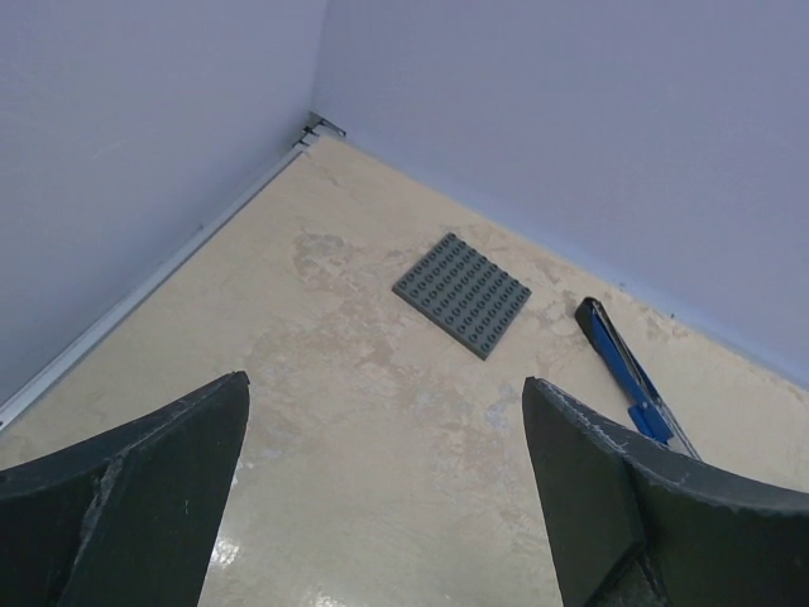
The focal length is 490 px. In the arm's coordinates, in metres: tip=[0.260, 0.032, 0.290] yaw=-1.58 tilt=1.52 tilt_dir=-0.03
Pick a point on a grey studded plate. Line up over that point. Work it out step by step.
Grey studded plate: at (456, 287)
Where the gripper would land: (286, 570)
Offset right in the image ≈ 0.148 m
Offset up in the image ≈ 0.297 m
Image right, in the arm's axes = (cos(yaw), sin(yaw)) = (cos(-1.58), sin(-1.58)) = (-0.009, -1.000)
Image up, in the arm's axes = (-sin(yaw), cos(yaw)) = (1.000, -0.009)
Move = offset right * image right + offset up * image up = 0.148 * (-0.009, -1.000) + 0.297 * (1.000, -0.009) = (0.296, -0.151) m
Goal = tip + move = (0.260, 0.032) + (0.296, -0.151) = (0.556, -0.119) m
Distance to move = sqrt(0.296^2 + (-0.151)^2) = 0.332 m
Lined up before the move (within 0.02 m)? 0.332 >= 0.02, so no
